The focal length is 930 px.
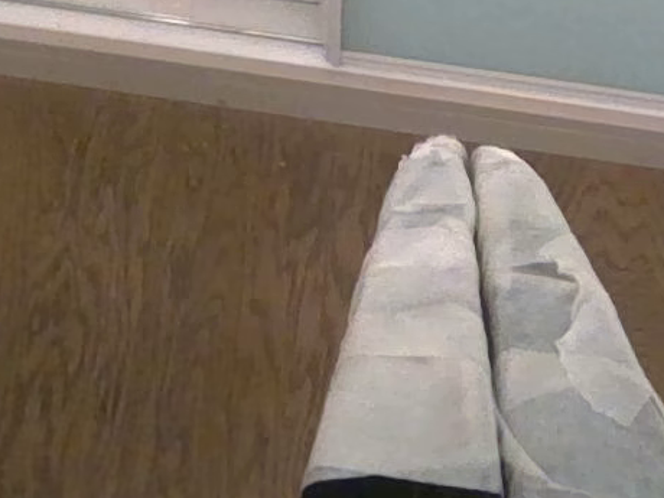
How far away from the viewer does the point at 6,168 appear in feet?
2.637

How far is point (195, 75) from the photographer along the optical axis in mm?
804

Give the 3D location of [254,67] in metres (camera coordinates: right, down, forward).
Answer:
(-0.064, -0.153, 0.781)

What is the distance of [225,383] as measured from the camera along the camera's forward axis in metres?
0.734

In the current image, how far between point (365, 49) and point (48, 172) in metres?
0.290

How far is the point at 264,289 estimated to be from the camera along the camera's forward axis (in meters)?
0.765

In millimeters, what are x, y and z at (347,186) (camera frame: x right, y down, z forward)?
(13, -54, 802)

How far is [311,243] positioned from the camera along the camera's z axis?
0.781m

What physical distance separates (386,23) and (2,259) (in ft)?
1.195

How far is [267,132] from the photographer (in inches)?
32.31

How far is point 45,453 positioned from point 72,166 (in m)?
0.243

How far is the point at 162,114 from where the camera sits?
82.7 centimetres

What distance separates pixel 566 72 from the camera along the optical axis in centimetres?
72.8

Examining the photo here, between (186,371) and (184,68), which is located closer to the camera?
(186,371)

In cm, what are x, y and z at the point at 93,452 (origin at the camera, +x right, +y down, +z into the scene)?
(-17.9, 15.2, 71.2)

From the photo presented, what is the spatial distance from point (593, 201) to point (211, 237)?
0.329m

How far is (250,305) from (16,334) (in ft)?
0.604

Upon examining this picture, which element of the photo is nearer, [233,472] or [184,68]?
[233,472]

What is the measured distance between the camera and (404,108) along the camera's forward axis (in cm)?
79.7

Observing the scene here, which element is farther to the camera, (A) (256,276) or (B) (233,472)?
(A) (256,276)

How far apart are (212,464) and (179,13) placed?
0.369 m
